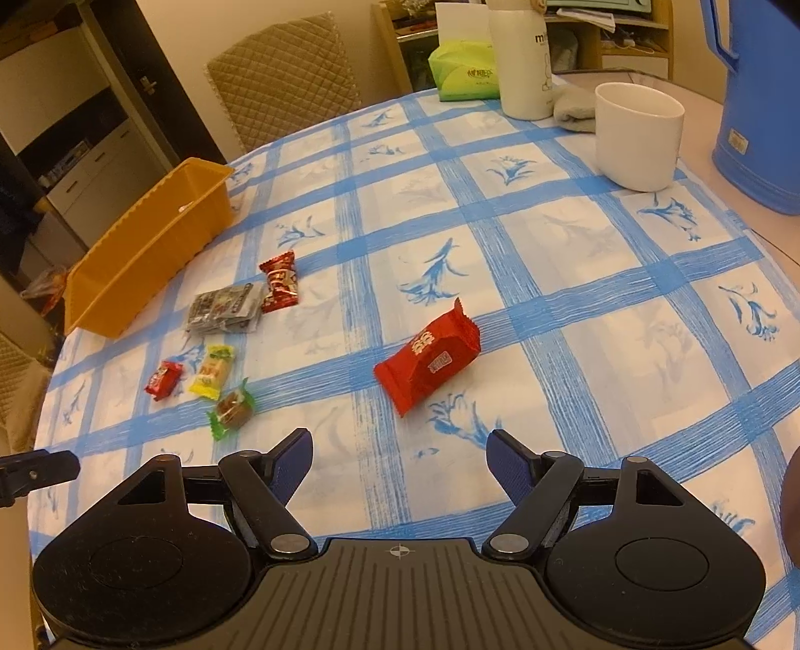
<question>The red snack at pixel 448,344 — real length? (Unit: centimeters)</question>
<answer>6.3 centimeters</answer>
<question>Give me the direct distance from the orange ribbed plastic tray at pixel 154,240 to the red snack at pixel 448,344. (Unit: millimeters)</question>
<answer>333 millimeters</answer>
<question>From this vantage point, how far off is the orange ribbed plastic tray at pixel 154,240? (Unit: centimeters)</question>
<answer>32.5 centimeters</answer>
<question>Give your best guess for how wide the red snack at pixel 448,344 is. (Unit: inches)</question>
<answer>1.2 inches</answer>
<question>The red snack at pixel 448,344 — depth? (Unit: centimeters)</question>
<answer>20.1 centimeters</answer>
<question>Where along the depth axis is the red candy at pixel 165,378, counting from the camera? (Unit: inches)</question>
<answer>10.8 inches</answer>
